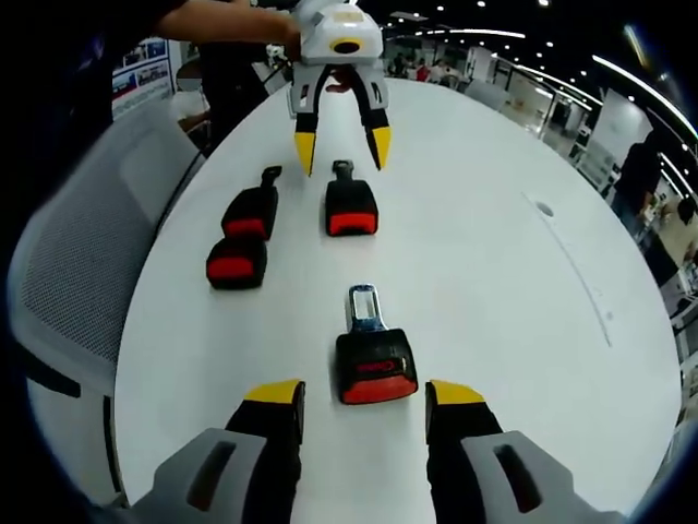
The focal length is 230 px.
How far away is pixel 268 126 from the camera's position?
449mm

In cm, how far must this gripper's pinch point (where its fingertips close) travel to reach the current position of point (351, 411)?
4.0

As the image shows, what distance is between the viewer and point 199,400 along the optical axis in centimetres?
13.0

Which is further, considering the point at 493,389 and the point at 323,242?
the point at 323,242

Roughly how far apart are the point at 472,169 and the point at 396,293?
0.306 m

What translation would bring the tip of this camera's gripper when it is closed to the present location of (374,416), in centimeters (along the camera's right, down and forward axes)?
(0.8, 4.1, 1.3)

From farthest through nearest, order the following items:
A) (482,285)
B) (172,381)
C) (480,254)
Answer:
(480,254), (482,285), (172,381)

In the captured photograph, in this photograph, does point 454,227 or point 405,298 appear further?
point 454,227

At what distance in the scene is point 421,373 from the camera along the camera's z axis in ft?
0.516

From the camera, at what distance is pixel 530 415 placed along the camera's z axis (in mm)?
129

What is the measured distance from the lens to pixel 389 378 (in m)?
0.127

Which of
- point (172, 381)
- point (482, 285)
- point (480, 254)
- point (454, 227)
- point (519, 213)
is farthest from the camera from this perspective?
point (519, 213)

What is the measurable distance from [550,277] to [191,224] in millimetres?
468

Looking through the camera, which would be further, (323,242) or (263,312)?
(323,242)

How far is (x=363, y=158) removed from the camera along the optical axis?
338 millimetres

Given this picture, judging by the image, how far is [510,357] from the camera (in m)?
0.163

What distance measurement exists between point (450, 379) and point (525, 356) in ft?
0.275

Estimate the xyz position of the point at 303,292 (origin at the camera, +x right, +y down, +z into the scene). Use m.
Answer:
(-0.046, 0.019, 0.194)

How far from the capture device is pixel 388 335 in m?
0.145

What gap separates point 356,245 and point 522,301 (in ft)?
0.615

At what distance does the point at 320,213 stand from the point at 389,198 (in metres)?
0.089

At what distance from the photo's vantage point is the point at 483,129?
550 mm

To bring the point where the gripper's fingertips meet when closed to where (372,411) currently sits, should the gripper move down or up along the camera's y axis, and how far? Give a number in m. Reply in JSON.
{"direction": "down", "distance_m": 0.037}

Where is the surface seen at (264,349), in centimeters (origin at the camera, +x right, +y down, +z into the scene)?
(-7.2, 6.2, 16.2)

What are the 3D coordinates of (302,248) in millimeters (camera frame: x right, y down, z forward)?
(-54, -21, 222)

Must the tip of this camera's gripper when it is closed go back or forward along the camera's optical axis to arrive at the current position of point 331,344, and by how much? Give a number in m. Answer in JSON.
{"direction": "forward", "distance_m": 0.043}

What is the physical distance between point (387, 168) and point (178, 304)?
0.324 meters
